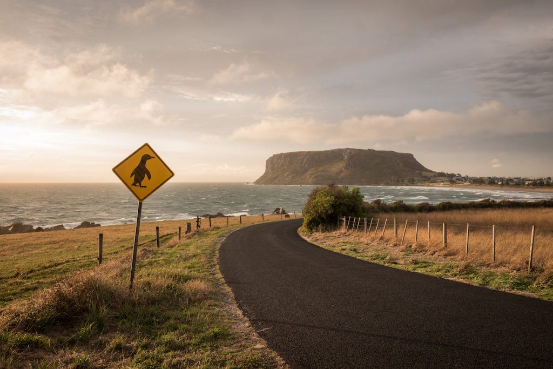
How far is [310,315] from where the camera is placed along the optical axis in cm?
685

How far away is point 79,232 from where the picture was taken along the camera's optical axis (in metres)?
43.3

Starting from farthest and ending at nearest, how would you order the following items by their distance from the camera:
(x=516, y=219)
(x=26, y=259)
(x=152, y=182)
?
(x=516, y=219), (x=26, y=259), (x=152, y=182)

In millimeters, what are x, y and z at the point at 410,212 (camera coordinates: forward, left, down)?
(49188, -23250, 4791)

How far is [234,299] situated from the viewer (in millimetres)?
8367

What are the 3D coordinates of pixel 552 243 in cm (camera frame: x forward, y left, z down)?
(1309, -1278, 272)

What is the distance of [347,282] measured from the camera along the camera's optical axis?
992 centimetres

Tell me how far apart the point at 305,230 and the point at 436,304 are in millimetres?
22344

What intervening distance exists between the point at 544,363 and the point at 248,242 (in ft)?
59.1

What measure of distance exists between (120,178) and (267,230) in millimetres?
24273

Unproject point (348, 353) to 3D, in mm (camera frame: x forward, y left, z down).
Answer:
(5012, -1268, 2986)

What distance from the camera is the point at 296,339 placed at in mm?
5602

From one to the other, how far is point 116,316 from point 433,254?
47.0 feet

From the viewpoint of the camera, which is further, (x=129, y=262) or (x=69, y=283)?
(x=129, y=262)

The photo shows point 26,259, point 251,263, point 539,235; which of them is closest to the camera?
point 251,263

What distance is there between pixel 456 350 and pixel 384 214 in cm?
4174

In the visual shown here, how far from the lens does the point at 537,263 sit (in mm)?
10523

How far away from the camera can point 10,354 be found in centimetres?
436

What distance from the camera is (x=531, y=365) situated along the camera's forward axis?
14.9 ft

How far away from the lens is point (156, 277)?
9234mm

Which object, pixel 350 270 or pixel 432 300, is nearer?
pixel 432 300

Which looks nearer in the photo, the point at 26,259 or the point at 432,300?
the point at 432,300

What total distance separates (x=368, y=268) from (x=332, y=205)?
58.0 ft
